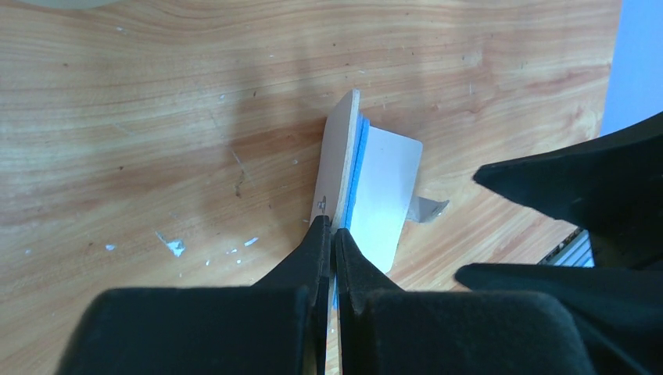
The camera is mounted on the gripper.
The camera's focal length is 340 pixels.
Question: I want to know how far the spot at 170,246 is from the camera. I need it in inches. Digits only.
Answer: 6.8

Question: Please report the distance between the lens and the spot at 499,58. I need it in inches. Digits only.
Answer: 12.3

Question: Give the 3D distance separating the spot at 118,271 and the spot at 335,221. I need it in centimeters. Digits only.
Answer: 10.9

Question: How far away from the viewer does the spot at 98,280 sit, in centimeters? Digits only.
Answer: 15.6

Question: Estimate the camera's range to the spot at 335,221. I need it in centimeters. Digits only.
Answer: 14.2

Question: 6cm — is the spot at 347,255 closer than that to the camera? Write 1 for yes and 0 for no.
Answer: 0

